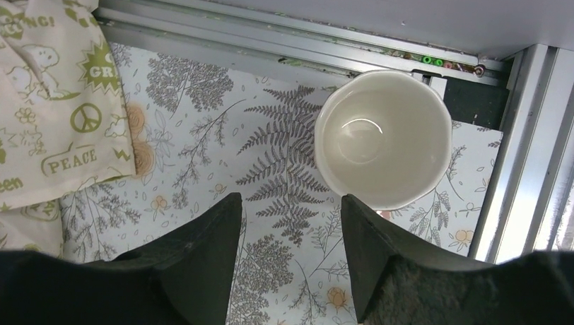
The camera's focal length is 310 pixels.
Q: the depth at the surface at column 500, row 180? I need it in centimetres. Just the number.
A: 27.8
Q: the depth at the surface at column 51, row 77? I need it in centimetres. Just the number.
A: 27.8
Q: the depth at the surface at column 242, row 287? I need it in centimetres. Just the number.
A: 31.4
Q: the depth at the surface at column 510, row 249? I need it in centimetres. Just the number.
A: 28.1
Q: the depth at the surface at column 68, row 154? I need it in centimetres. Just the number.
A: 31.0
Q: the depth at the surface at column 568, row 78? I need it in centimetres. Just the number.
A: 26.8
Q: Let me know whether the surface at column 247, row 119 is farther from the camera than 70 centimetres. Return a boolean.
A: false
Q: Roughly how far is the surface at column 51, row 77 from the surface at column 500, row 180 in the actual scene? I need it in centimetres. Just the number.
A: 42.2
